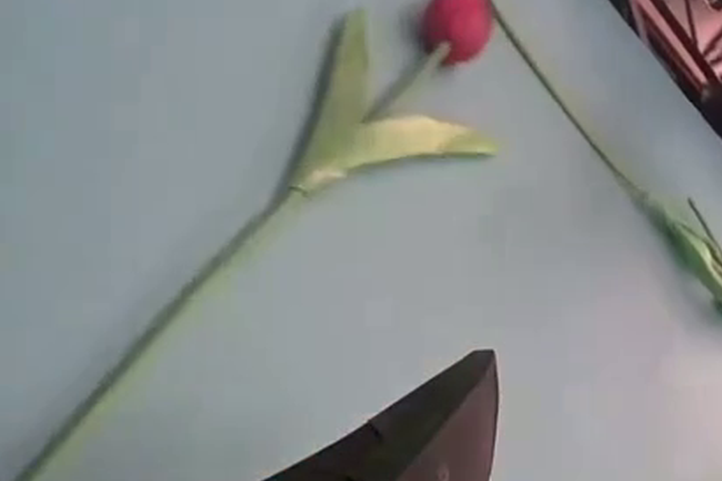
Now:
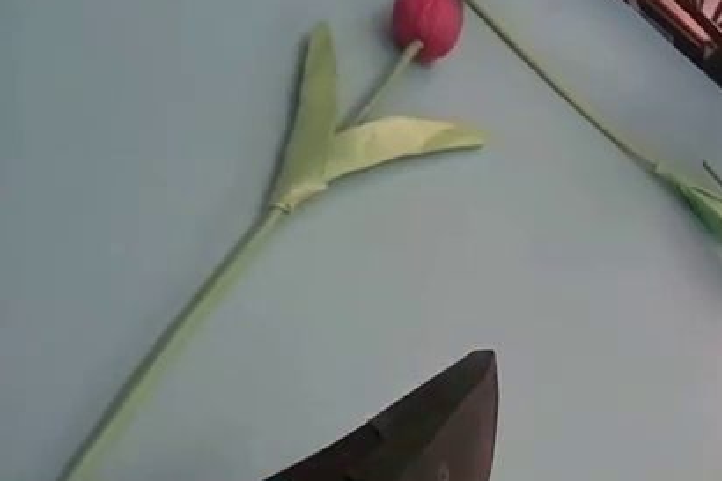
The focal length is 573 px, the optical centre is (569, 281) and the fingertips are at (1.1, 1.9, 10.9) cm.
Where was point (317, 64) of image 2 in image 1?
[350, 52]
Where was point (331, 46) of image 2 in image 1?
[365, 37]
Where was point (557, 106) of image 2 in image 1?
[562, 125]
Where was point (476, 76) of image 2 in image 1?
[494, 85]
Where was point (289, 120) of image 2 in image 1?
[314, 106]
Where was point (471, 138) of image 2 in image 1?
[484, 145]
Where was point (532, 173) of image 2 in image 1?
[534, 188]
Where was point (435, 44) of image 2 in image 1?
[462, 48]
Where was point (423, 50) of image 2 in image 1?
[451, 52]
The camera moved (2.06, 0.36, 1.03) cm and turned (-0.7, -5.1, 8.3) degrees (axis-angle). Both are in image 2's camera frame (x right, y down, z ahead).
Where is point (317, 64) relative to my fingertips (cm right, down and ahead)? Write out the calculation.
In image 1: (350, 52)
Lens distortion: small
Without the rotation = (350, 52) rotated by (0.7, 5.1, -8.3) degrees = (376, 81)
Disparity in x = 376 − 317 = 59 px
Pixels from centre = 376 − 569 = -193 px
Depth = (focal length × move right − pixels from centre × move ahead) / disparity = (573 × 2.06 − (-193) × 1.03) / 59 = (1180.38 − (-198.79)) / 59 = 1379.17 / 59 = 23.4 cm
Right of the camera = (x − centre x) × depth / focal length = (317 − 569) × 23.4 / 573 = -10.3 cm
Down from the camera = (y − centre y) × depth / focal length = (64 − 281) × 23.4 / 573 = -8.9 cm
Offset = (right, down, depth) − fingertips = (-10.3, -8.9, 23.4) − (1.1, 1.9, 10.9) = (-11.4, -10.8, 12.5) cm
Between the fingers? no
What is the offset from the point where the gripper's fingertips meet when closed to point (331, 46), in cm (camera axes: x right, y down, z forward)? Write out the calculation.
In image 1: (365, 37)
Lens distortion: small
Without the rotation = (365, 37) rotated by (0.7, 5.1, -8.3) degrees = (387, 64)
Disparity in x = 387 − 331 = 56 px
Pixels from centre = 387 − 569 = -182 px
Depth = (focal length × move right − pixels from centre × move ahead) / disparity = (573 × 2.06 − (-182) × 1.03) / 56 = (1180.38 − (-187.46)) / 56 = 1367.84 / 56 = 24.4 cm
Right of the camera = (x − centre x) × depth / focal length = (331 − 569) × 24.4 / 573 = -10.1 cm
Down from the camera = (y − centre y) × depth / focal length = (46 − 281) × 24.4 / 573 = -10.0 cm
Offset = (right, down, depth) − fingertips = (-10.1, -10.0, 24.4) − (1.1, 1.9, 10.9) = (-11.2, -11.9, 13.5) cm
Between the fingers? no
